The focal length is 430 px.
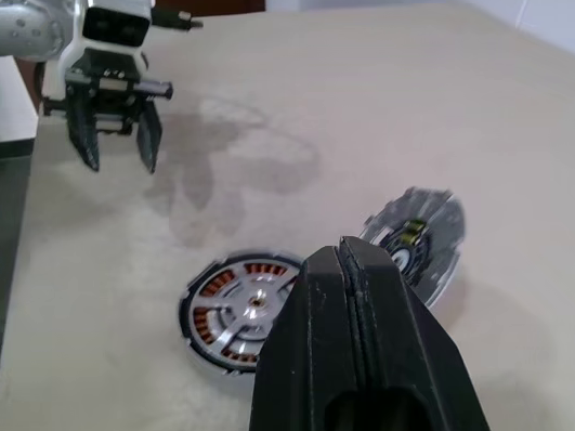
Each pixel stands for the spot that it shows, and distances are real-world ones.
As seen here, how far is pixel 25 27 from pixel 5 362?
263mm

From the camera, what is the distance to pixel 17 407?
24.2 centimetres

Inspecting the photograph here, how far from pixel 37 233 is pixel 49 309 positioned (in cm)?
8.7

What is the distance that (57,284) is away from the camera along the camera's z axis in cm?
31.1

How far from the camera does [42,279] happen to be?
1.028 ft

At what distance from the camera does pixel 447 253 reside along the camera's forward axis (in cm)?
21.4

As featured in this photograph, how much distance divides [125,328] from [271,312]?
0.099 m

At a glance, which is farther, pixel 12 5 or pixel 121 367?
pixel 12 5

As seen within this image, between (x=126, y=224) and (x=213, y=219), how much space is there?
7.2 cm

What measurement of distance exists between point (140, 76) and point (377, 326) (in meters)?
0.323

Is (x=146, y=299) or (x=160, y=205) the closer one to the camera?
(x=146, y=299)

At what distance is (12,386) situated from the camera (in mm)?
252

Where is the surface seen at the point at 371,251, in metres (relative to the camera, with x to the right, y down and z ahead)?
(0.016, 0.007, 0.083)

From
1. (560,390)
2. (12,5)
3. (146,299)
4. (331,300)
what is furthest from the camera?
(12,5)

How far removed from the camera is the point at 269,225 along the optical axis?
0.357 meters

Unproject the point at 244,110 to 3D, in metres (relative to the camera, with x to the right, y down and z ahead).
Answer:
(-0.051, -0.123, 0.513)

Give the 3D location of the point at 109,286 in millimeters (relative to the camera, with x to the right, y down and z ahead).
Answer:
(-127, 51, 308)

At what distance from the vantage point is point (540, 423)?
22.9cm

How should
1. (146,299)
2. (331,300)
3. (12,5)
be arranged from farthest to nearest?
(12,5)
(146,299)
(331,300)

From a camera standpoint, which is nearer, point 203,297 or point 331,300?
point 331,300

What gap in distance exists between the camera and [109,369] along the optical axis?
0.847ft

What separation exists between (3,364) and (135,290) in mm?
87

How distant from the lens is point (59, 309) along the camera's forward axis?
0.293 metres
